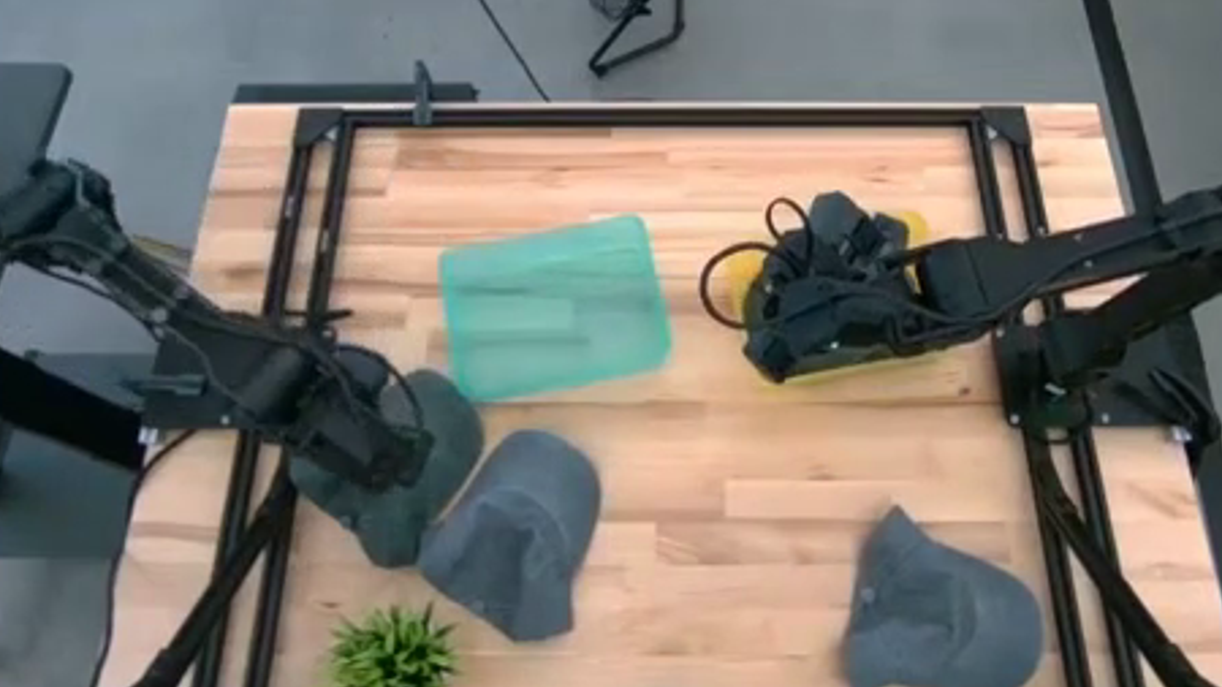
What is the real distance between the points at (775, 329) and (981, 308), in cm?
19.5
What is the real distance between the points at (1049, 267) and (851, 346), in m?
0.16
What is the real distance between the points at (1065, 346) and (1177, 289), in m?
0.15
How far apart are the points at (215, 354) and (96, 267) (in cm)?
11.2
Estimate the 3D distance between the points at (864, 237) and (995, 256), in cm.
16.7
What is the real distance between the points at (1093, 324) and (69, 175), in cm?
95.9
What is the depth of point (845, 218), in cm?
82.1
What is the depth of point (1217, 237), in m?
0.64
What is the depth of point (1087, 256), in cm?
65.9
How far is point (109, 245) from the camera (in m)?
0.68
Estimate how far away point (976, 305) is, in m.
0.66
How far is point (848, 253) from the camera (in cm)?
82.7
